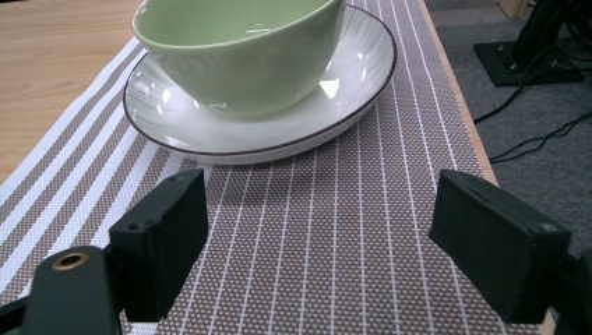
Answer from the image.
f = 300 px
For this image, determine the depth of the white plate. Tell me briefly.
Depth: 218 millimetres.

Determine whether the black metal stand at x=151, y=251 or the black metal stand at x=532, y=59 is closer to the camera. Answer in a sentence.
It looks like the black metal stand at x=151, y=251 is nearer.

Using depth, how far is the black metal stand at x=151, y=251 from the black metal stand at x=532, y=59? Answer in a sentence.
It's about 1526 millimetres.

